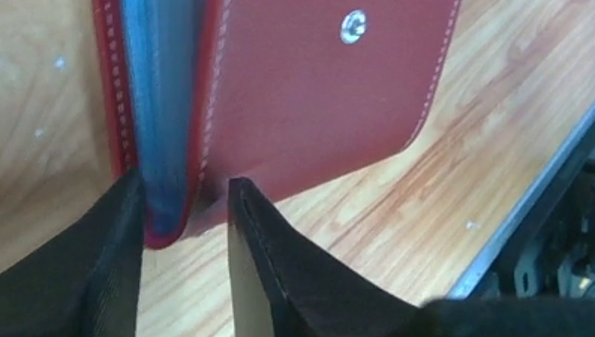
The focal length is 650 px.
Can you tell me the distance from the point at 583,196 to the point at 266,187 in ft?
0.915

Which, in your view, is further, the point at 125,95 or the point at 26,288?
the point at 125,95

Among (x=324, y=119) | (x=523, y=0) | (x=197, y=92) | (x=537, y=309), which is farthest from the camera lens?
(x=523, y=0)

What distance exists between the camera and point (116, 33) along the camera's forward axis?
5.67 inches

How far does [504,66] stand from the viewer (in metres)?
0.326

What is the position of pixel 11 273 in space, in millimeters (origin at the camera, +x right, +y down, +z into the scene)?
(-40, 15, 86)

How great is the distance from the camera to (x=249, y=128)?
0.489 ft

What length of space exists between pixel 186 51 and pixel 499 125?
21.7cm

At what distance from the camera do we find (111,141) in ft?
0.493

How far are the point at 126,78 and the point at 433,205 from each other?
170 mm

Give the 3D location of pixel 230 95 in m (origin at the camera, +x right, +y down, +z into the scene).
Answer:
(-0.015, -0.016, 0.140)

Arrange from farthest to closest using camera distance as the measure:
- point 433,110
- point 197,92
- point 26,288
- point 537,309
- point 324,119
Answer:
1. point 433,110
2. point 324,119
3. point 197,92
4. point 26,288
5. point 537,309

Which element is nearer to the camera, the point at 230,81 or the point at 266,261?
the point at 266,261

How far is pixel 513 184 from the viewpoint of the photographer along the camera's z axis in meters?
0.349

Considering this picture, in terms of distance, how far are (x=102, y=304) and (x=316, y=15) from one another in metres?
0.094

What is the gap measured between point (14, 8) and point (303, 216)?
117mm

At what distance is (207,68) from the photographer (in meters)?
0.132

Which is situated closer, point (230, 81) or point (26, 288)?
point (26, 288)

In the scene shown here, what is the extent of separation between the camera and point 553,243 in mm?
379

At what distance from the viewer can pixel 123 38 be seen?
0.144 metres

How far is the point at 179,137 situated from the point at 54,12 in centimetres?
4.1

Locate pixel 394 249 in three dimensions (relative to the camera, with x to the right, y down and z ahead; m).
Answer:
(0.036, 0.031, 0.263)

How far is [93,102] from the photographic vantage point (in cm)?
14.6
